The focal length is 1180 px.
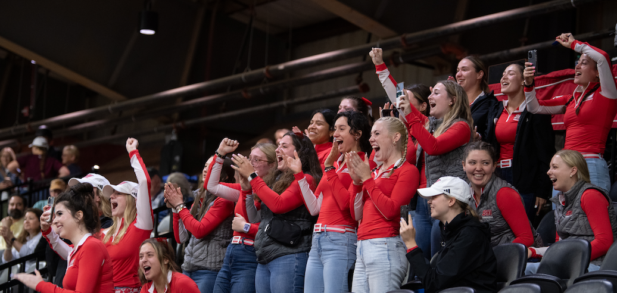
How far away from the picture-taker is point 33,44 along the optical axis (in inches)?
763

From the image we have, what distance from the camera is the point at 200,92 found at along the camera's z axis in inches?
853

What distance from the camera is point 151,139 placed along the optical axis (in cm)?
2894

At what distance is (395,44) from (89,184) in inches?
352

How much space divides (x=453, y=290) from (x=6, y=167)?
547 inches

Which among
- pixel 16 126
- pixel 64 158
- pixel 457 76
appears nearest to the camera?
pixel 457 76

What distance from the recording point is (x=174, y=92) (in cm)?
2012

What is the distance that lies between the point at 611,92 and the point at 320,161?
2.09 metres

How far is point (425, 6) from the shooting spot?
55.6 feet

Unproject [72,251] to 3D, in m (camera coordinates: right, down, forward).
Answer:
(-1.34, 0.59, 6.69)

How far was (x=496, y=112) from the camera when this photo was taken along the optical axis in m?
8.15

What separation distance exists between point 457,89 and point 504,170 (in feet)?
3.11

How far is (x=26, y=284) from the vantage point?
252 inches

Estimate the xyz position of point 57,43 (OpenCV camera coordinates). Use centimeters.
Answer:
(-423, -173, 1983)

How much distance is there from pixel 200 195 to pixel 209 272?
865 millimetres

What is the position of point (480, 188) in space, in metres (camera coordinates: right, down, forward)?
(0.99, 0.24, 6.77)

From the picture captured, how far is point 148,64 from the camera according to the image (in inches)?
871

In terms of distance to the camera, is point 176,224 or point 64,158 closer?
point 176,224

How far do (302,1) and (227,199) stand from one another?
47.7ft

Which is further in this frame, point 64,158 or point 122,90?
point 122,90

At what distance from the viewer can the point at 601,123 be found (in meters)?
7.71

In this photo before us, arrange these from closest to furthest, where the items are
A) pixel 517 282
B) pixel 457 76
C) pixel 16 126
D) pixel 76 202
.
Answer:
pixel 517 282
pixel 76 202
pixel 457 76
pixel 16 126

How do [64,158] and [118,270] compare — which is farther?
[64,158]
